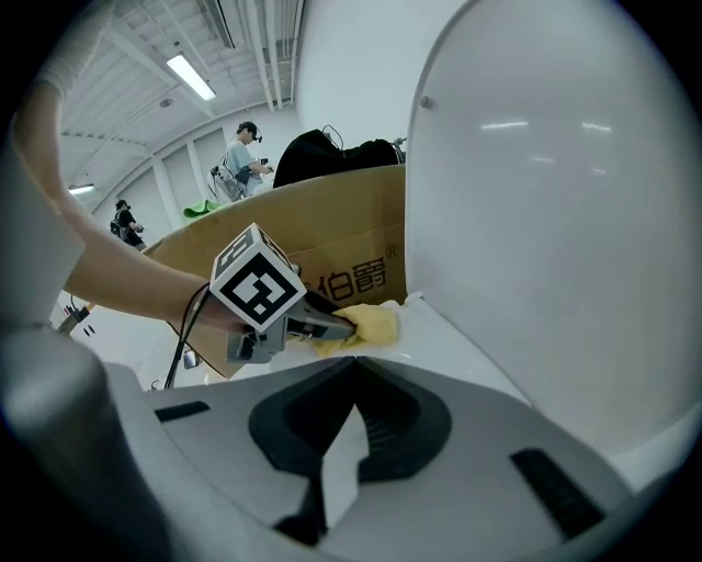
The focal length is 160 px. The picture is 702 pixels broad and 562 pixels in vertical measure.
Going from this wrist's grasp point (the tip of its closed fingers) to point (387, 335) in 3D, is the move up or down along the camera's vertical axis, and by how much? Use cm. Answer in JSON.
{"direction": "down", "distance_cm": 3.4}

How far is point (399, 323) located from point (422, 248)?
0.125m

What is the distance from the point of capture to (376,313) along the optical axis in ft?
0.809

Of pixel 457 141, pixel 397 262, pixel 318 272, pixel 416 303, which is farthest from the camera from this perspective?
pixel 397 262

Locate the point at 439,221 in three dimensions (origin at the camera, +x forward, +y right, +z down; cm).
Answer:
(19.3, 10.8, -7.2)

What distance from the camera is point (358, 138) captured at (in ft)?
2.576

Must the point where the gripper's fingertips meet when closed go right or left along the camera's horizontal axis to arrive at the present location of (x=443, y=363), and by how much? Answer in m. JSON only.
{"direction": "right", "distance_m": 0.122}

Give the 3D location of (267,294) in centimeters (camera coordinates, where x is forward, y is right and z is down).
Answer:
(14.1, -8.0, 1.6)

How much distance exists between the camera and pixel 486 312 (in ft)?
0.514

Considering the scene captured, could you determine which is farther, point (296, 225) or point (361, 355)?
point (296, 225)

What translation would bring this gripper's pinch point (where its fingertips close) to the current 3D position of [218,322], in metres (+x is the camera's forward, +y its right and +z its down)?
(0.051, -0.151, -0.001)

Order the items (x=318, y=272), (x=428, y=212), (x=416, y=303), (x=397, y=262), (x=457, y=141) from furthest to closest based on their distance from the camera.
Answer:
(x=397, y=262), (x=318, y=272), (x=416, y=303), (x=428, y=212), (x=457, y=141)

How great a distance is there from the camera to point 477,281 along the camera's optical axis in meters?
0.162

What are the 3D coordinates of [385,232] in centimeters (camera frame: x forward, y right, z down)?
(35.9, 6.9, -10.0)

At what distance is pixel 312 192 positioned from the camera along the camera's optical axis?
0.269 metres

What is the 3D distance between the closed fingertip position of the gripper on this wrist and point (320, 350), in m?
0.158

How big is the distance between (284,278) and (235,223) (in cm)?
20.0

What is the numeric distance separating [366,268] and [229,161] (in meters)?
1.855

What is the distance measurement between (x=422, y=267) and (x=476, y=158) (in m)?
0.168

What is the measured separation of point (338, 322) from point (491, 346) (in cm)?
19.7

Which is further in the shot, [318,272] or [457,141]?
[318,272]

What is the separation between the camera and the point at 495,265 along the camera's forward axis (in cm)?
13.6

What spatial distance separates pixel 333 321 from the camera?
218mm

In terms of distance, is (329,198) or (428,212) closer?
(428,212)

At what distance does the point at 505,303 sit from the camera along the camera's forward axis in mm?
132

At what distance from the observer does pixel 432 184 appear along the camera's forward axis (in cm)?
18.3

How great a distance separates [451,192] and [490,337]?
6.84 inches
